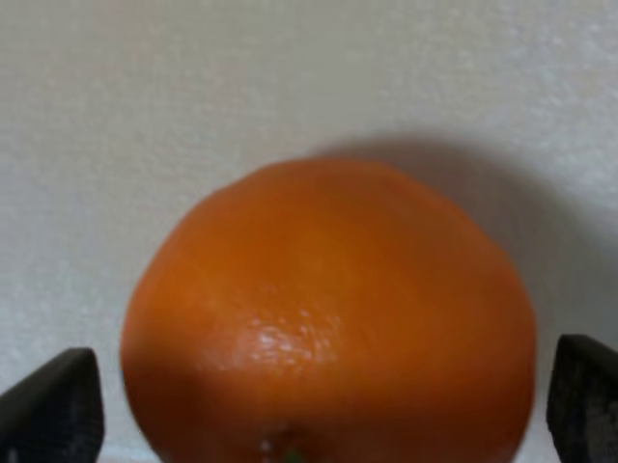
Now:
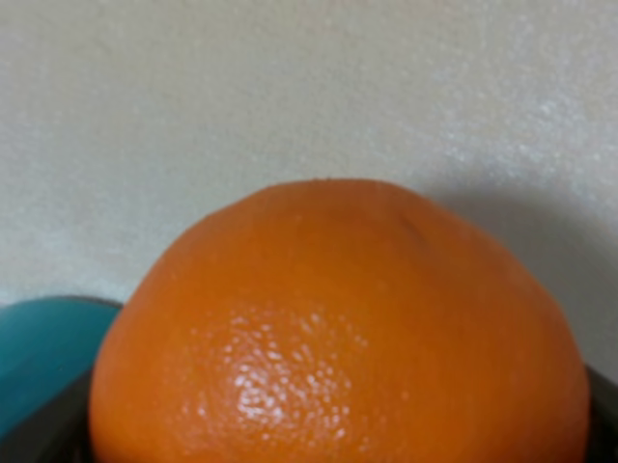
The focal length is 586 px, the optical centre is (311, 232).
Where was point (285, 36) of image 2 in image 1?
out of view
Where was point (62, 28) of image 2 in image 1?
out of view
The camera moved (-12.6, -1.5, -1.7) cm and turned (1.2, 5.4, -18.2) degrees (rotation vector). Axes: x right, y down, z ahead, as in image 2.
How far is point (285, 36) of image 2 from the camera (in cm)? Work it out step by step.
Match in image 1: out of view, so can't triangulate
Depth by eye ≈ 15.0 cm
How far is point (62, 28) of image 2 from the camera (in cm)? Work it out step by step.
Match in image 1: out of view, so can't triangulate
Depth by eye ≈ 16.0 cm
